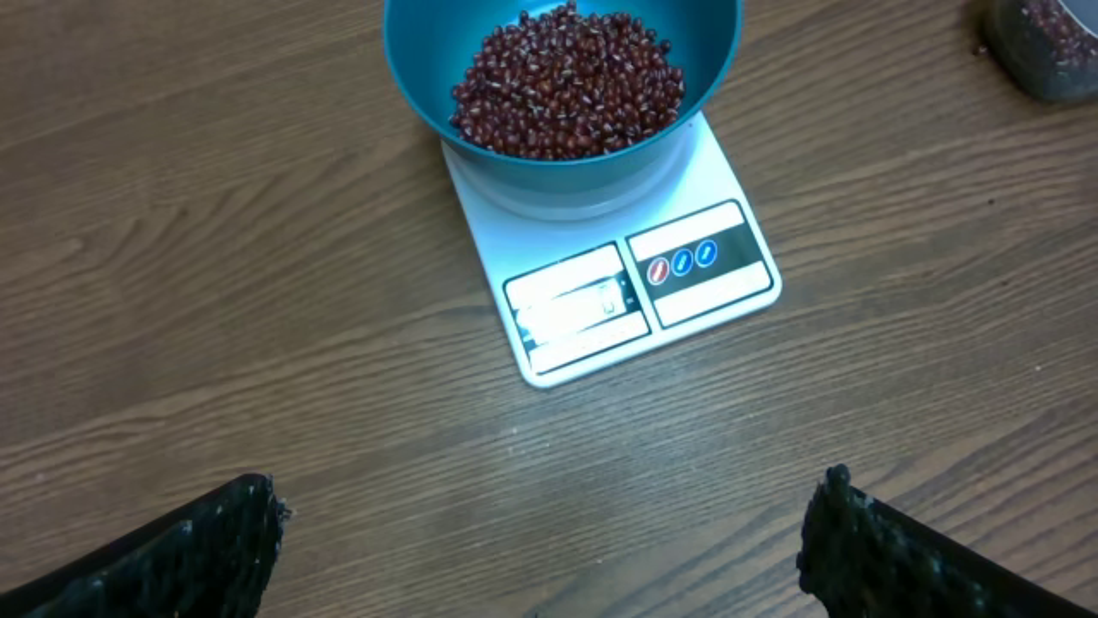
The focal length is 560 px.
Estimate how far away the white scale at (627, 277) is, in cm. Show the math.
Actual size ≈ 15.1 cm
Edge pixels: (486, 270), (737, 182)
Size in pixels = sqrt((737 - 486)^2 + (270 - 182)^2) = 266 px
Depth = focal length * actual size / size in pixels = 560 * 15.1 / 266 = 31.8 cm
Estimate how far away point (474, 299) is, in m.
0.330
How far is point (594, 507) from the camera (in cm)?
29.5
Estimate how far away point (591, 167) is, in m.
0.243
